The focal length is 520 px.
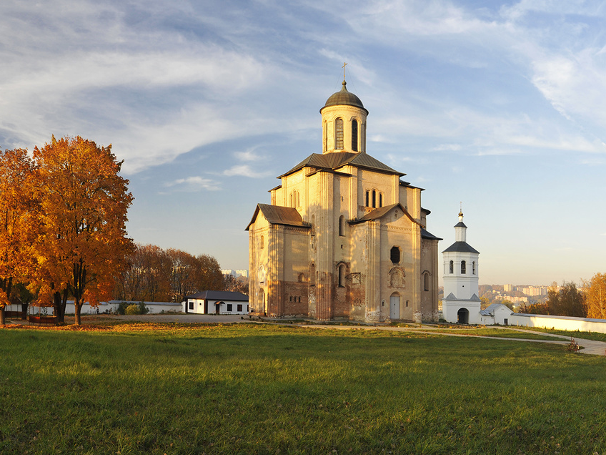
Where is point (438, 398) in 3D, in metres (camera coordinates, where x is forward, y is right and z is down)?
(9.24, 2.47, 3.11)

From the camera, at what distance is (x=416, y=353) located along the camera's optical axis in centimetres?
1832

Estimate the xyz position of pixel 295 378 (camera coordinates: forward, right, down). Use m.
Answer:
(10.52, -0.12, 3.02)

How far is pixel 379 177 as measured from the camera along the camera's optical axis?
147 feet

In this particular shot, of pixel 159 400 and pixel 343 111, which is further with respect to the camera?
pixel 343 111

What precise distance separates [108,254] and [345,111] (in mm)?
26997

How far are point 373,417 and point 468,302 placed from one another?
48.8 metres

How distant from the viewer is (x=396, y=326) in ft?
123

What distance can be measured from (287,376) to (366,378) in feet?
5.57

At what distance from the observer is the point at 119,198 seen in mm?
28157

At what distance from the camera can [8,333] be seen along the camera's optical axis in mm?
14309

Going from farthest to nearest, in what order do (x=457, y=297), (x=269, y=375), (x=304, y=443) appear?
1. (x=457, y=297)
2. (x=269, y=375)
3. (x=304, y=443)

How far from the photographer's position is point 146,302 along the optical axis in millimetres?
58191

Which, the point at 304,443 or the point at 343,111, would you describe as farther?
the point at 343,111

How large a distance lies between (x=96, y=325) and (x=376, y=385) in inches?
889

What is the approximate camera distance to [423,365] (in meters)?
13.9

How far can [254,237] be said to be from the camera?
46.7m

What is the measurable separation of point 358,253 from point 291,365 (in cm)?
2996

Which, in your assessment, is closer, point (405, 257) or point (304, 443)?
point (304, 443)

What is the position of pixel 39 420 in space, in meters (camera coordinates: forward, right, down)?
(7.62, -3.55, 2.63)

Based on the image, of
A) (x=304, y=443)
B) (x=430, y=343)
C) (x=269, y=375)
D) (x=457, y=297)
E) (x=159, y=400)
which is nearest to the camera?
(x=304, y=443)

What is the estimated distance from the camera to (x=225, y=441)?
7.23 metres

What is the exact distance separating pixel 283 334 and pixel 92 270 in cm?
972
